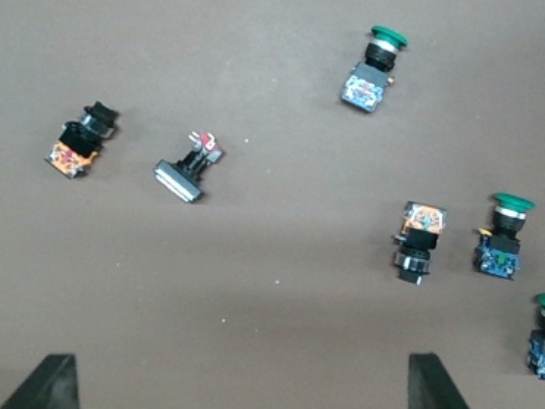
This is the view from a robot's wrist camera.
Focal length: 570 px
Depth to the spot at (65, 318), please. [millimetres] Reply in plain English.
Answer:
The spot at (65, 318) sits about 593 mm away.
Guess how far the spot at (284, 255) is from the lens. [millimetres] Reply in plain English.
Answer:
The spot at (284, 255) sits about 577 mm away.
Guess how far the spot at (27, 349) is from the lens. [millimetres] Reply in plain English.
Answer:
The depth is 599 mm.
